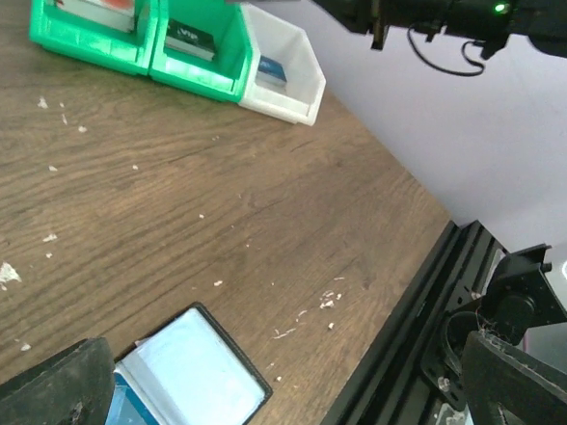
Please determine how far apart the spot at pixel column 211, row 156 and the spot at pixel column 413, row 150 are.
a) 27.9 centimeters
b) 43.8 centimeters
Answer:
b)
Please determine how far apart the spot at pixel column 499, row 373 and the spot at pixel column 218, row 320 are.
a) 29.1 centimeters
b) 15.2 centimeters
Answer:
a)
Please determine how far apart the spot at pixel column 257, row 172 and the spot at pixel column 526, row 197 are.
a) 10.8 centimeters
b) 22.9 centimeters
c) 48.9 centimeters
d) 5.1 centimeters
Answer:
c)
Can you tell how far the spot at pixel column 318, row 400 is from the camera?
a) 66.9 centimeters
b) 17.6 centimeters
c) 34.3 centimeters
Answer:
c)
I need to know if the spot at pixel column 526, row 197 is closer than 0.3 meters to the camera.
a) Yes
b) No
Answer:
b)
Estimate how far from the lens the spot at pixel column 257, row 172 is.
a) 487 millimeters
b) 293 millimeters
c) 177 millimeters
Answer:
a)
